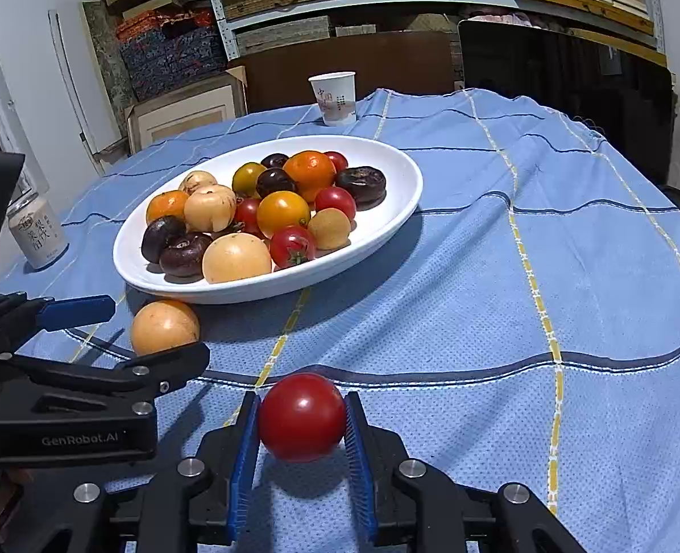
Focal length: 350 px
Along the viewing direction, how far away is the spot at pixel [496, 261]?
219 mm
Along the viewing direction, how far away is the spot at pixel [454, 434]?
132 mm
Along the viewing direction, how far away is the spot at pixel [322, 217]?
227 mm
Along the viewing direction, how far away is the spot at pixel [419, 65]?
1138 mm
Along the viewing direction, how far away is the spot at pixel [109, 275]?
277 mm
